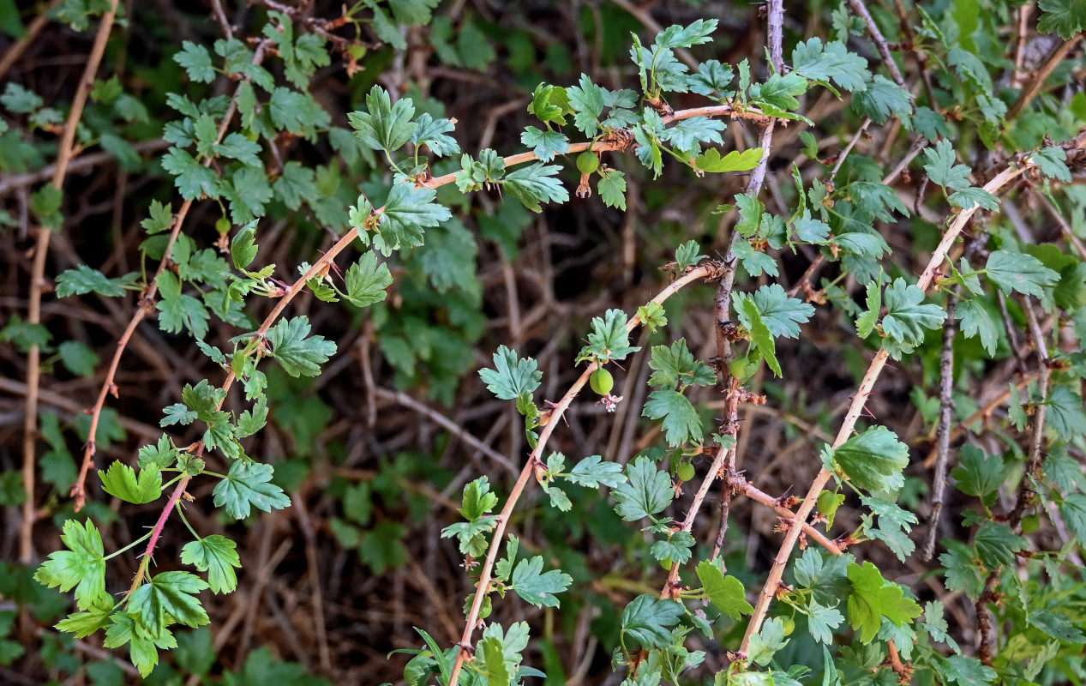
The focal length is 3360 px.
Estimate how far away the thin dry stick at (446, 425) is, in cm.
152.5
